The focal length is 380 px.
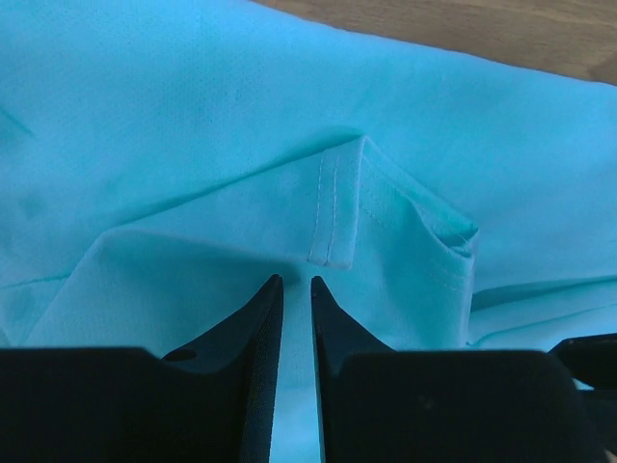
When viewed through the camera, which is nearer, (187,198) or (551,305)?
(187,198)

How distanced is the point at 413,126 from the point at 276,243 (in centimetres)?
8.1

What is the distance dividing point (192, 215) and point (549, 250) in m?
0.200

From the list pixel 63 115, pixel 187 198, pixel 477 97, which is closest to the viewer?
pixel 63 115

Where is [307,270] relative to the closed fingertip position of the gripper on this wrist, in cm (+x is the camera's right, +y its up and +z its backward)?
(0.5, 0.5, -0.2)

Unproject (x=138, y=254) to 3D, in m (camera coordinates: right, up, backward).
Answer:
(-0.059, -0.006, -0.129)

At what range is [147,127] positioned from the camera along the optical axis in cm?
12.5

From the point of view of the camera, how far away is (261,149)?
0.141m

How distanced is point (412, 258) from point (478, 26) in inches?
4.27

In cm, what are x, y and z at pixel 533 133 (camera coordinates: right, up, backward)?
(11.2, 5.2, -18.8)

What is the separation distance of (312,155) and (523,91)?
11.1 cm

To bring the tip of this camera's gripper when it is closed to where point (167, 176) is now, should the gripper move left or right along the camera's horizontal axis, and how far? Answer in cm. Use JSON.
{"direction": "left", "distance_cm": 4.4}

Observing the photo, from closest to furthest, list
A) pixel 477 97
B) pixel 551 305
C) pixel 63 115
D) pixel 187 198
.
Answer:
1. pixel 63 115
2. pixel 187 198
3. pixel 477 97
4. pixel 551 305

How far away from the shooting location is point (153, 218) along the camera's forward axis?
130mm

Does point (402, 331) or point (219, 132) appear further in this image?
point (402, 331)

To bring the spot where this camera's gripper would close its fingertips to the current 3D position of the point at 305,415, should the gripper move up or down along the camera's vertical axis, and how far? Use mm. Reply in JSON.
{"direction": "down", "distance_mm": 65}

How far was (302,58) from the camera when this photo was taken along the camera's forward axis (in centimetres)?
13.4

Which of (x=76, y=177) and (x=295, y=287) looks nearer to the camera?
(x=76, y=177)

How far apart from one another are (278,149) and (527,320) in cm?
17.1

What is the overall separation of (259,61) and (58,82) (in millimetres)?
63

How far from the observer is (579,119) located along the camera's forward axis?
0.196 meters

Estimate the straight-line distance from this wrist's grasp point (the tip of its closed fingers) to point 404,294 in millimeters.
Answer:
54

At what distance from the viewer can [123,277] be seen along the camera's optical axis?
0.424 ft

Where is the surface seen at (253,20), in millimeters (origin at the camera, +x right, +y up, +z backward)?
(-19, 72, -125)

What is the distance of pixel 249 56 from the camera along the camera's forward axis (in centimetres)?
12.7

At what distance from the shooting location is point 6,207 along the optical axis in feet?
0.389

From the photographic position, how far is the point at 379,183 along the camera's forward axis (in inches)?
6.44
